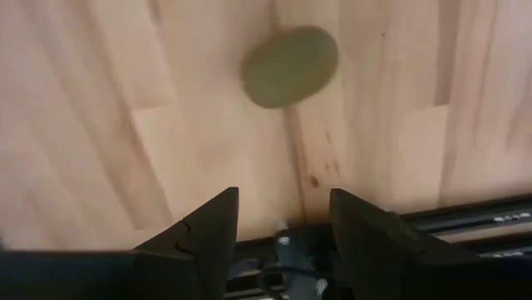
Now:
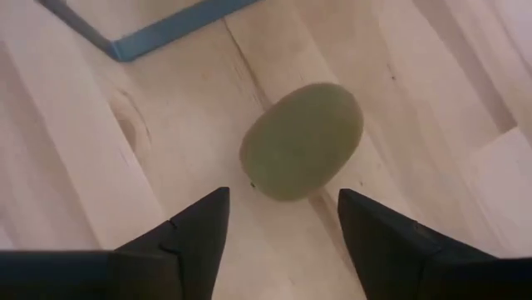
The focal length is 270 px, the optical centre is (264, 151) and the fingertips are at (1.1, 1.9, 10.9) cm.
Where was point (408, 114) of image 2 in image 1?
[379, 69]
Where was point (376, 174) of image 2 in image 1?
[334, 106]
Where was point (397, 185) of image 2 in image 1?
[345, 118]
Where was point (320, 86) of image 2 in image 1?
[315, 30]
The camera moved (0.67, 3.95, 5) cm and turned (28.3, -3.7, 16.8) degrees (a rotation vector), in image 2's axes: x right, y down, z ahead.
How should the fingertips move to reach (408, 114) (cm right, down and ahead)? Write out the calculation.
In image 1: (379, 69)
Lens distortion: small
Without the rotation = (379, 69) rotated by (-28.3, 3.7, -16.8) degrees = (385, 171)
Parallax in y = 171 − 114 = 57 px
Pixels from centre = 171 − 151 = 20 px
Depth = (focal length × move down − pixels from centre × move ahead) / parallax = (270 × 3.95 − 20 × 5) / 57 = (1066.5 − 100) / 57 = 966.5 / 57 = 17.0 cm
Right of the camera = (x − centre x) × depth / focal length = (408 − 264) × 17.0 / 270 = 9.1 cm
Down from the camera = (y − centre y) × depth / focal length = (114 − 151) × 17.0 / 270 = -2.3 cm
From the fingertips = (right, down, depth) − fingertips = (9.1, -2.3, 17.0) − (1.1, 1.9, 10.9) = (8.0, -4.2, 6.1) cm
Would the fingertips close on that exact spot? no
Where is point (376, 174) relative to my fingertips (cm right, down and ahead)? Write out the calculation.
In image 1: (334, 106)
Lens distortion: small
Without the rotation = (334, 106) rotated by (-28.3, 3.7, -16.8) degrees = (358, 219)
Parallax in y = 219 − 174 = 45 px
Pixels from centre = 219 − 151 = 68 px
Depth = (focal length × move down − pixels from centre × move ahead) / parallax = (270 × 3.95 − 68 × 5) / 45 = (1066.5 − 340) / 45 = 726.5 / 45 = 16.1 cm
Right of the camera = (x − centre x) × depth / focal length = (376 − 264) × 16.1 / 270 = 6.7 cm
Down from the camera = (y − centre y) × depth / focal length = (174 − 151) × 16.1 / 270 = 1.4 cm
From the fingertips = (right, down, depth) − fingertips = (6.7, 1.4, 16.1) − (1.1, 1.9, 10.9) = (5.6, -0.5, 5.2) cm
Would the fingertips close on that exact spot? no
